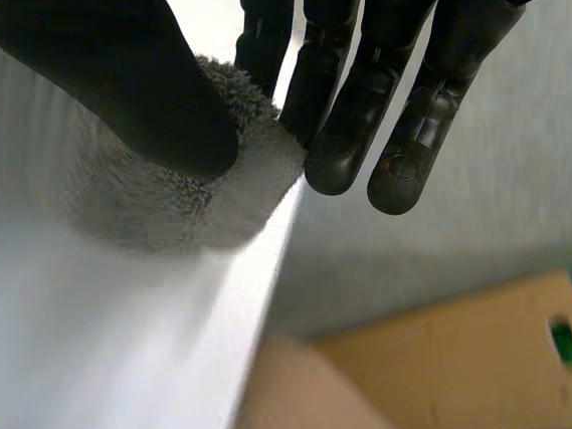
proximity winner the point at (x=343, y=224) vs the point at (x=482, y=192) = the point at (x=482, y=192)
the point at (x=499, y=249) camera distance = 766 millimetres
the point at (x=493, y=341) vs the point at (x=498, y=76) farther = the point at (x=493, y=341)
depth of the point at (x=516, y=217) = 714 millimetres
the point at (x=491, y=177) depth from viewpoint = 677 millimetres
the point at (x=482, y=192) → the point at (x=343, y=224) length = 259 millimetres
